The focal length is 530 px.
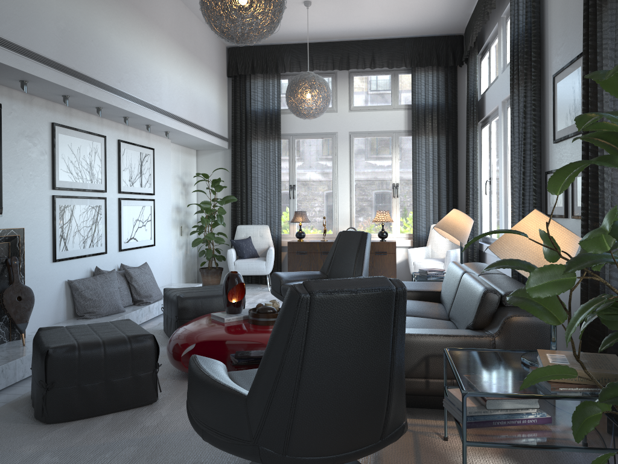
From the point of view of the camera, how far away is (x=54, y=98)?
405 cm

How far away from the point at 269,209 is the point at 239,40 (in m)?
4.27

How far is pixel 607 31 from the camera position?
2570 mm

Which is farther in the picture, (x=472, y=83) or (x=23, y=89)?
(x=472, y=83)

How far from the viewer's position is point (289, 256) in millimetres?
6958

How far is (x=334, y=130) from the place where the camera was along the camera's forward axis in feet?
24.2

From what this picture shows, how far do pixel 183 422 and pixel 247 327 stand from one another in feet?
2.69

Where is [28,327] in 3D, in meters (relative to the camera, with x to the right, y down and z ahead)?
(-2.03, 0.84, 3.88)

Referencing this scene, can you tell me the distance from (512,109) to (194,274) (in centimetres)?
487

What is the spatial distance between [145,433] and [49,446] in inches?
15.9

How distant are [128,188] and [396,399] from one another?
4.25m

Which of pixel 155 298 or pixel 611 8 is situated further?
pixel 155 298

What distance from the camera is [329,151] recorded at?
7.40 m

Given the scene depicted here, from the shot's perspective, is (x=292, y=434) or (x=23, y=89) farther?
(x=23, y=89)

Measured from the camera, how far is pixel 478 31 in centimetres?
566

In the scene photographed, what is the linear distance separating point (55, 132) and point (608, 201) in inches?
150

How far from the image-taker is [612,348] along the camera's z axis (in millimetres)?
2383

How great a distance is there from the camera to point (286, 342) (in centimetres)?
157

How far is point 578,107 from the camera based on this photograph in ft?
10.4

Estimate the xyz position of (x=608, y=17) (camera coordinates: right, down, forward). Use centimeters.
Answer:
(137, -88, 245)

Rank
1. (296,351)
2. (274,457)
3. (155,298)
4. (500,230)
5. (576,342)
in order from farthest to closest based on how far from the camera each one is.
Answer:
(155,298) > (576,342) > (274,457) > (296,351) > (500,230)

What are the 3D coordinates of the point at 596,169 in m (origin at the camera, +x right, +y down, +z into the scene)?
(1.45, -0.21, 2.70)

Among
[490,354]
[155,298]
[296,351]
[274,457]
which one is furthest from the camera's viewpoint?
[155,298]
